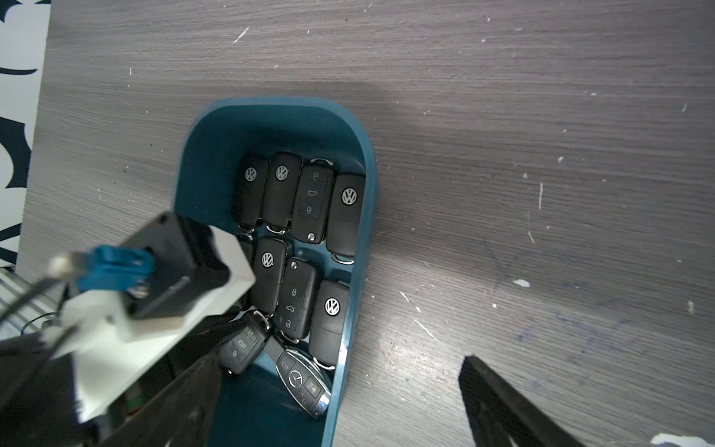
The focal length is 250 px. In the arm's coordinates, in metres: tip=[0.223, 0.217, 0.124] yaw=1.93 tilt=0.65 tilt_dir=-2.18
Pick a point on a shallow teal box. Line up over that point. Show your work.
Shallow teal box: pixel (369, 166)
Going straight down, the gripper lands at: (405, 301)
Offset right in the picture ≈ -0.007 m
Offset up in the picture ≈ 0.084 m
Picture right, in the arm's axes = (cos(yaw), sin(yaw)) = (cos(1.93), sin(1.93)) = (-0.352, 0.936)
Picture up, in the arm's axes = (-sin(yaw), cos(yaw)) = (-0.936, -0.352)
Move = offset right × picture right + offset up × picture up = -0.007 × (-0.352, 0.936) + 0.084 × (-0.936, -0.352) = (-0.076, -0.036) m
Target = tip + move = (0.223, 0.217) + (-0.076, -0.036) = (0.147, 0.181) m
Distance to move = √((-0.076)² + (-0.036)²) = 0.084 m
Lined up to begin with (within 0.02 m)? 0.084 ≥ 0.02, so no
